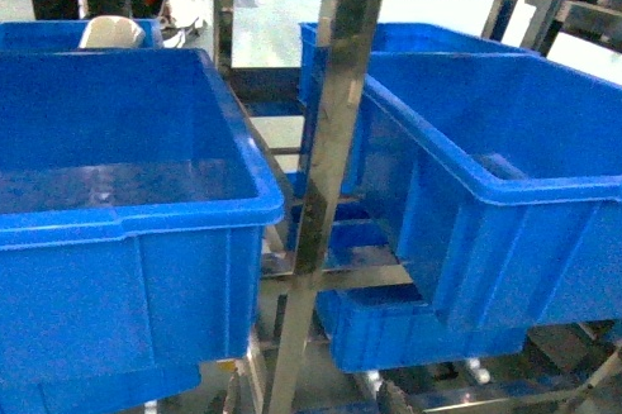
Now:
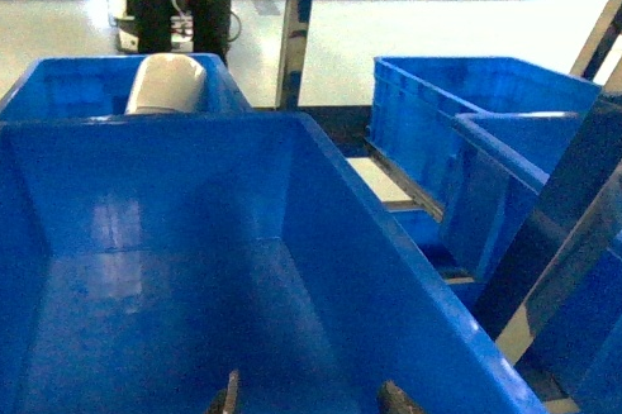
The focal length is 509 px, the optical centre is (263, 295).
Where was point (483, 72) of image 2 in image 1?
[401, 36]
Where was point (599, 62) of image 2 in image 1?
[504, 26]
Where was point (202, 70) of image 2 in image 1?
[141, 31]
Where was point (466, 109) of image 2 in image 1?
hidden
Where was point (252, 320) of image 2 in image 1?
hidden
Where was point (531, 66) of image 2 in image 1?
[439, 29]
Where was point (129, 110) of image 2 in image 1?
hidden
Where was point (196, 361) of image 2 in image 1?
hidden
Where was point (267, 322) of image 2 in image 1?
hidden
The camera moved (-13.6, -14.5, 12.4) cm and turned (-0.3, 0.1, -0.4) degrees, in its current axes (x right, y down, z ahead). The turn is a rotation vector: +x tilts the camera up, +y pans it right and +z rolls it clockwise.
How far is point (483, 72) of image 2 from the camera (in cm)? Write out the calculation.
Match in image 1: (401, 36)
Lens distortion: small
With the camera's turn undone = (401, 36) rotated by (0.3, -0.1, 0.4) degrees = (402, 34)
Shift in x = 402 − 483 = -81 px
Pixels from centre = 402 − 263 = 139 px
Depth = (focal length × move right − pixels from centre × move ahead) / shift = (509 × (-13.6) − 139 × 12.4) / (-81) = (-6922.4 − 1723.6) / (-81) = -8646 / (-81) = 106.7 cm
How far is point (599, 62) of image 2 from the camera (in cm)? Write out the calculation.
Match in image 1: (504, 26)
Lens distortion: small
With the camera's turn undone = (504, 26) rotated by (0.3, -0.1, 0.4) degrees = (505, 24)
Shift in x = 505 − 599 = -94 px
Pixels from centre = 505 − 263 = 242 px
Depth = (focal length × move right − pixels from centre × move ahead) / shift = (509 × (-13.6) − 242 × 12.4) / (-94) = (-6922.4 − 3000.8) / (-94) = -9923.2 / (-94) = 105.6 cm
